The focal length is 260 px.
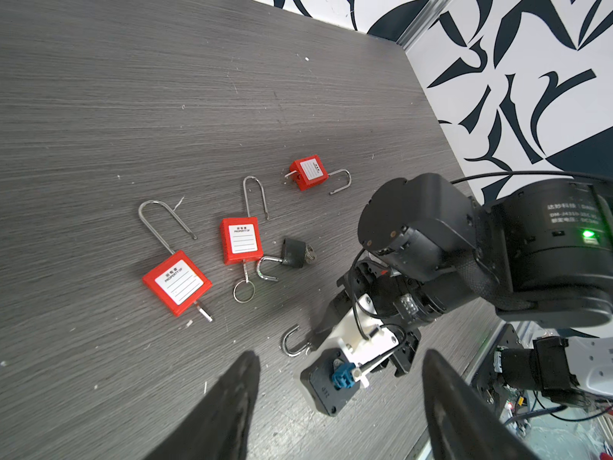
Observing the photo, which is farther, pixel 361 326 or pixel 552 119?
pixel 552 119

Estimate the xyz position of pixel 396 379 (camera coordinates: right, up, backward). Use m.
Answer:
(0.129, -0.197, -0.358)

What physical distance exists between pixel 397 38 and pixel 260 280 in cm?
79.7

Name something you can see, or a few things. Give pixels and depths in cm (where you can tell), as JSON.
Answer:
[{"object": "shackle", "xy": [292, 342], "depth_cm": 31.1}, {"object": "key ring", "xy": [244, 290]}]

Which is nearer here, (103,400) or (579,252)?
(579,252)

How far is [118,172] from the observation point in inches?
11.22

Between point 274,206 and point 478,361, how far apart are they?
17.57 inches

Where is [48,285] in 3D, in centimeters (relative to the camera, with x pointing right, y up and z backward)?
(-20.6, -4.1, -23.8)

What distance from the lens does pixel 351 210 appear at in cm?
41.9

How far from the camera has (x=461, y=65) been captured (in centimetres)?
64.6

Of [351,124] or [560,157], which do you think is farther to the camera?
[560,157]

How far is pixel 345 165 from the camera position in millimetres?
443

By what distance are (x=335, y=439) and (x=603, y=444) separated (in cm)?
76.3

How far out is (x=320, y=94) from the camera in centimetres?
47.1

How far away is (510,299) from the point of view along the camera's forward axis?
156mm

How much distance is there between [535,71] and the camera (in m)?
0.526

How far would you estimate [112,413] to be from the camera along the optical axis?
0.759ft

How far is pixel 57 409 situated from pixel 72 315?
62 millimetres
